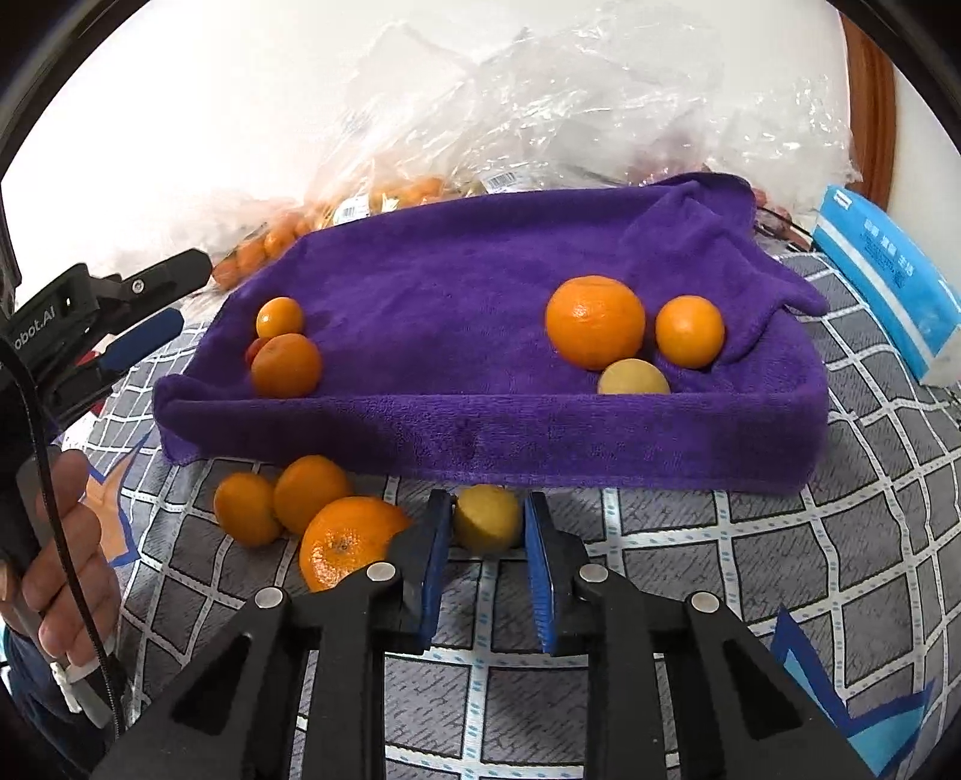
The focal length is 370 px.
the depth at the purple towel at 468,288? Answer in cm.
22.2 cm
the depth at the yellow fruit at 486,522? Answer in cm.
10.5 cm
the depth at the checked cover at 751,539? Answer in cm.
10.0 cm
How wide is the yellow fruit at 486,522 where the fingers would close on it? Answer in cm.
2.1 cm
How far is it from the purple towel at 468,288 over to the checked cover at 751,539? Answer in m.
0.201 m
